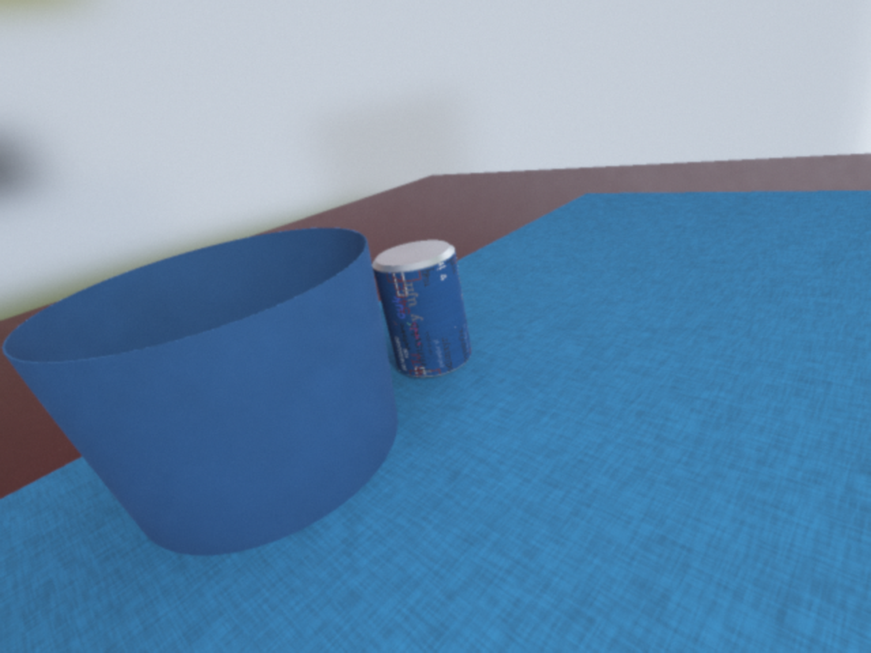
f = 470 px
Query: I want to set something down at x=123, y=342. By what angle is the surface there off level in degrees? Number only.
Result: 86
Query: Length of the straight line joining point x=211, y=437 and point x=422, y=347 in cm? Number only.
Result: 20.1
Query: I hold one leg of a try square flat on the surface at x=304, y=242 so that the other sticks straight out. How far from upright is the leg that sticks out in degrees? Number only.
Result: 87
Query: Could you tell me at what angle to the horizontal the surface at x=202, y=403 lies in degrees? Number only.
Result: 87
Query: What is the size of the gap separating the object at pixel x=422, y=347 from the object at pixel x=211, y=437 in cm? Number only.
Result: 1.8
